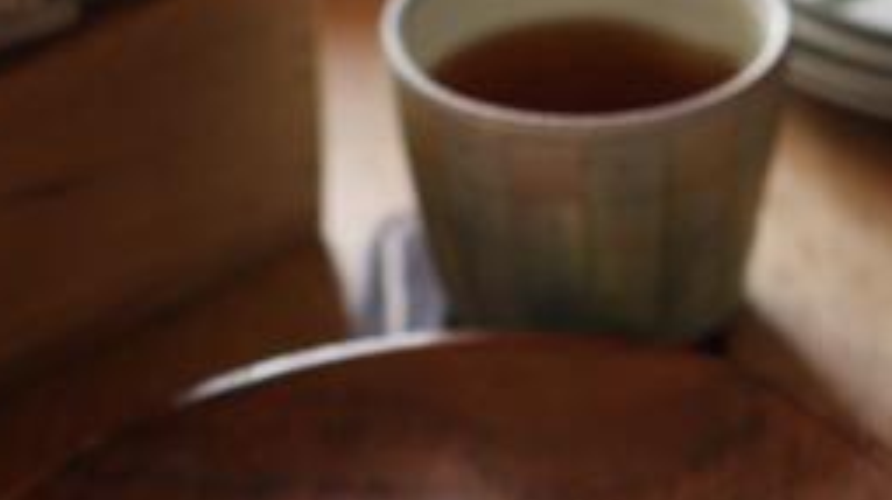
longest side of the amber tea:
64 millimetres
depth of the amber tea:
693 millimetres
